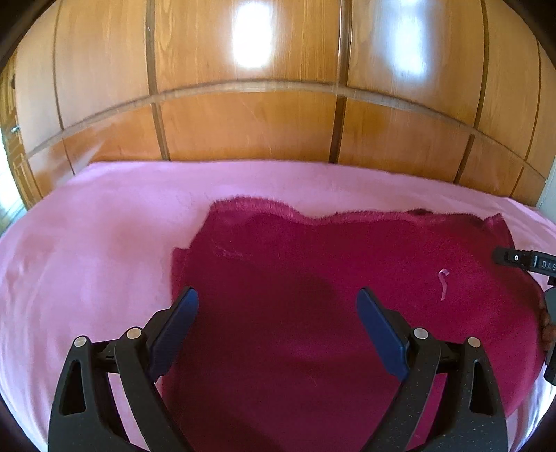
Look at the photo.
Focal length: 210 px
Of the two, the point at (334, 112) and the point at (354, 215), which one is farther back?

The point at (334, 112).

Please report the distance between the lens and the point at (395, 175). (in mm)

407 mm.

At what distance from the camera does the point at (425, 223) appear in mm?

185 mm.

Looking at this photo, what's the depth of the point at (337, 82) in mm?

342 mm.

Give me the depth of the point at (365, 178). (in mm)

367 mm.

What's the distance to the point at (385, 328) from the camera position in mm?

78 mm.

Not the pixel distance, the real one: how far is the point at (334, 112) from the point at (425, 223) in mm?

313 mm.

